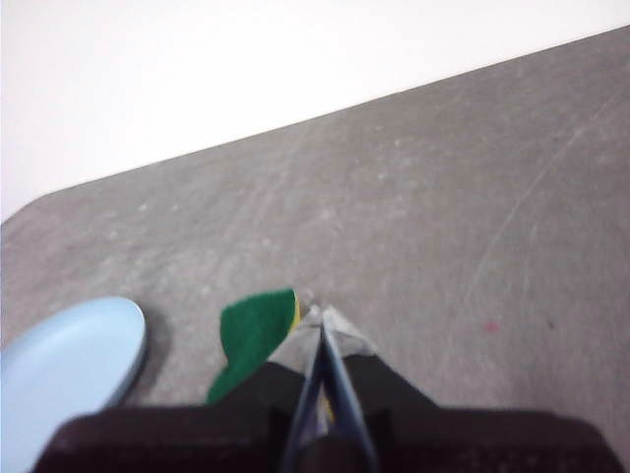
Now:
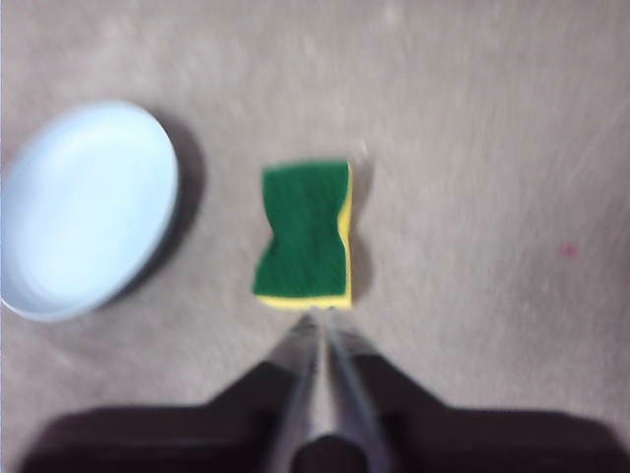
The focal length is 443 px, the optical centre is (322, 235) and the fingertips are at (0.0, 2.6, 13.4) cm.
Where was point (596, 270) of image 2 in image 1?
[516, 337]
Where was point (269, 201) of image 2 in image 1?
[225, 333]
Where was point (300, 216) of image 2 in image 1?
[253, 335]
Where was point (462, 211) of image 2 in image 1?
[396, 319]
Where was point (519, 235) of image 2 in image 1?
[446, 325]
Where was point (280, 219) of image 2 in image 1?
[234, 344]
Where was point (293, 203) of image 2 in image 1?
[247, 327]
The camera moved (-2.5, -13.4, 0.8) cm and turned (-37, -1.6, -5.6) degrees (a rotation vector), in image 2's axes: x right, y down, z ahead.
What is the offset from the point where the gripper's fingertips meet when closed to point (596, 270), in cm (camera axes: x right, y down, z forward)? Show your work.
Same point in image 1: (516, 337)
Lens distortion: small
Corrected for the turn = (516, 337) rotated by (37, 1.6, 5.6) degrees = (545, 59)
Shift in y = 59 - 270 = -211 px
Pixels from centre = 59 - 235 = -176 px
Depth = (focal length * move down - pixels from centre * move ahead) / shift = (443 * (-13.4) - (-176) * 0.8) / (-211) = (-5936.2 - (-140.8)) / (-211) = -5795.4 / (-211) = 27.5 cm
Right of the camera ~ 16.8 cm
Down from the camera ~ 2.2 cm
From the fingertips = (right, down, depth) - fingertips = (16.8, 2.2, 27.5) - (0.0, 2.6, 13.4) = (16.8, -0.4, 14.1) cm
Between the fingers? no
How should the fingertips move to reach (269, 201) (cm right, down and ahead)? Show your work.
Same point in image 1: (225, 333)
Lens distortion: small
Corrected for the turn = (225, 333) rotated by (37, 1.6, 5.6) degrees = (236, 23)
Shift in y = 23 - 201 = -178 px
Pixels from centre = 23 - 235 = -212 px
Depth = (focal length * move down - pixels from centre * move ahead) / shift = (443 * (-13.4) - (-212) * 0.8) / (-178) = (-5936.2 - (-169.6)) / (-178) = -5766.6 / (-178) = 32.4 cm
Right of the camera = (x - centre x) * depth / focal length = (269 - 322) * 32.4 / 443 = -3.9 cm
Down from the camera = (y - centre y) * depth / focal length = (201 - 235) * 32.4 / 443 = -2.5 cm
From the fingertips = (right, down, depth) - fingertips = (-3.9, -2.5, 32.4) - (0.0, 2.6, 13.4) = (-3.9, -5.1, 19.0) cm
Between the fingers? no
